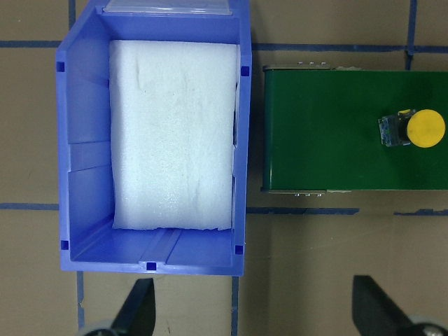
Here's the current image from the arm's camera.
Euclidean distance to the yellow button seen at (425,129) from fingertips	10.7 inches.
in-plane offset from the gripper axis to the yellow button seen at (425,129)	Right: 7.4 inches, then up: 3.1 inches.
